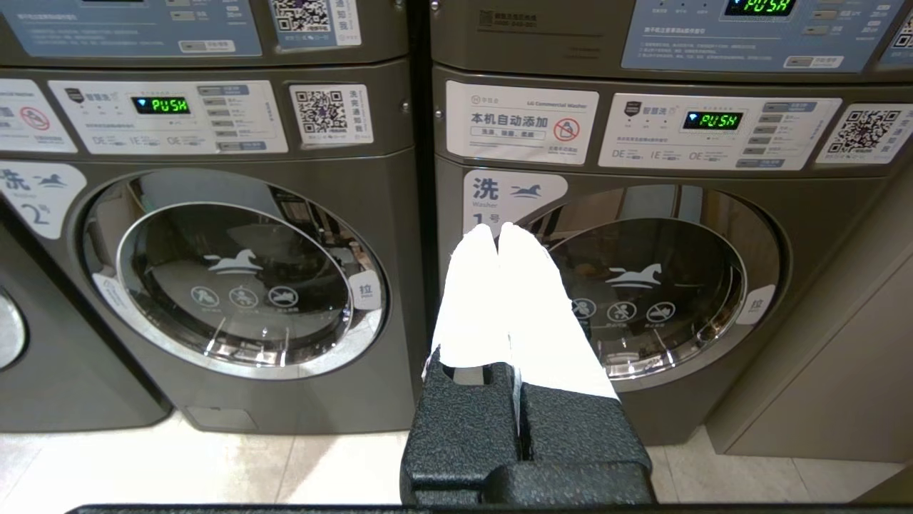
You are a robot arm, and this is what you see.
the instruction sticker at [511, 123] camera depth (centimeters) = 62.1
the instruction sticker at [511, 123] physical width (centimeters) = 10.0
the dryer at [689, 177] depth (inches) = 26.0
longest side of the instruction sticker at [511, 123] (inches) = 7.6
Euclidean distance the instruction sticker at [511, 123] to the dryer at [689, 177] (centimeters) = 26.8
